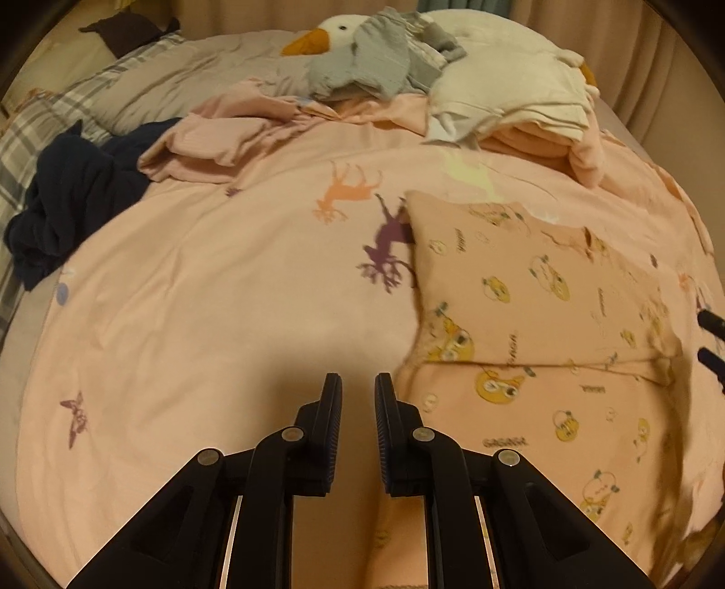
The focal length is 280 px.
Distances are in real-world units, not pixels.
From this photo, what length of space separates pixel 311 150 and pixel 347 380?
0.281 metres

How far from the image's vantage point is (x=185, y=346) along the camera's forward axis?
0.177 metres

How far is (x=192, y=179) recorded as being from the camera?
26.5cm

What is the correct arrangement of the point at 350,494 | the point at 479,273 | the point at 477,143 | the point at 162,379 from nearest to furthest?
the point at 350,494 → the point at 162,379 → the point at 479,273 → the point at 477,143

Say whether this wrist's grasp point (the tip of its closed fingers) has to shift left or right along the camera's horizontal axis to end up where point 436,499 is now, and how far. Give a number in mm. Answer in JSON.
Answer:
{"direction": "right", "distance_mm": 17}

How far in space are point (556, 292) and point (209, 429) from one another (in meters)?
0.294

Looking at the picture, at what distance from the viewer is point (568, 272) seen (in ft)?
0.720

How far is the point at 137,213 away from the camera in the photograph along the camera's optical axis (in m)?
0.237

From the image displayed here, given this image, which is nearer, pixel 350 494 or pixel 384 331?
pixel 350 494

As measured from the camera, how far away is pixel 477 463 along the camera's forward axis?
6.7cm

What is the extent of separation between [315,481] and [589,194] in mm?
459

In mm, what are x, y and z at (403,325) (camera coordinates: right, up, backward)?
(29, -11, -194)

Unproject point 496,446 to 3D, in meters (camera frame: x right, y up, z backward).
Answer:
(0.086, -0.087, -0.149)

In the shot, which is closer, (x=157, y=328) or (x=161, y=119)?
(x=157, y=328)

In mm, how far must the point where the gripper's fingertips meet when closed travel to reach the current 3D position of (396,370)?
52

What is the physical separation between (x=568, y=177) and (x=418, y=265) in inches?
12.09

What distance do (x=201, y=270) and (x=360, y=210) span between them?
0.500ft

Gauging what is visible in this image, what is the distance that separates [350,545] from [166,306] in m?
0.221

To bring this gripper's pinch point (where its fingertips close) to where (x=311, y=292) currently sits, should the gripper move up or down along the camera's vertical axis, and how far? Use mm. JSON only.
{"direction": "up", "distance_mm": 48}

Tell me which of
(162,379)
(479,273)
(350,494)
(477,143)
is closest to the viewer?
(350,494)

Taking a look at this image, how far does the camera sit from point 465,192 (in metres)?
0.268

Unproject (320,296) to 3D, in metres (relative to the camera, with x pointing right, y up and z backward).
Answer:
(-0.030, 0.010, -0.203)

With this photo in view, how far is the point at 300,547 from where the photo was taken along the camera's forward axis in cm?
11.7

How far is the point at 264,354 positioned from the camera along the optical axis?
179 millimetres

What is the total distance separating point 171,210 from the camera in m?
0.242

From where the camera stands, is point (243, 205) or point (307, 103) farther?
point (307, 103)

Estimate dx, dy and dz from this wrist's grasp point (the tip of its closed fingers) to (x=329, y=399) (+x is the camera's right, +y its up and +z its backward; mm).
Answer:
(-11, 4, 37)
